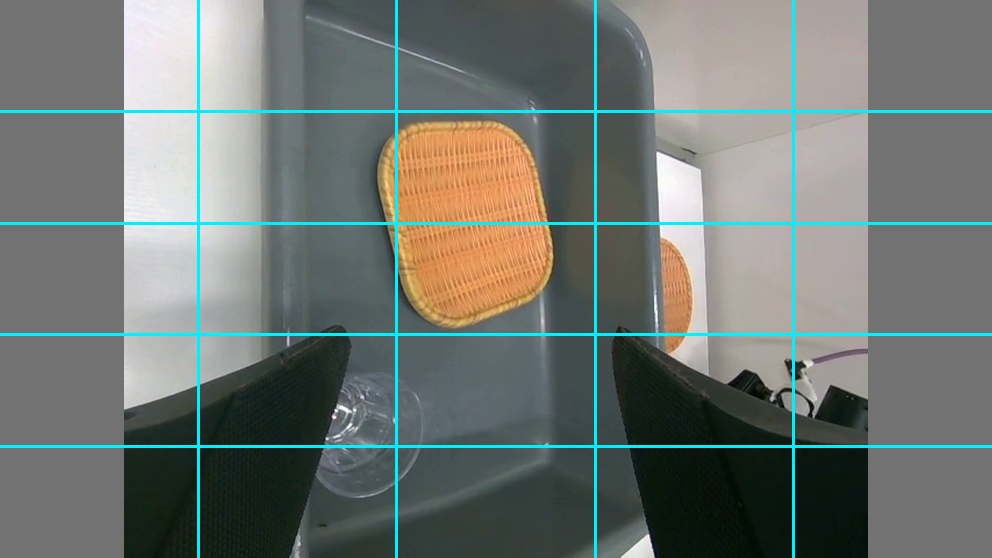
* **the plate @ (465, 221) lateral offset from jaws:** 3 cm left
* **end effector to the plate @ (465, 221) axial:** 26 cm
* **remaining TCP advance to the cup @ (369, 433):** 7 cm
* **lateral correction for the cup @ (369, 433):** Left
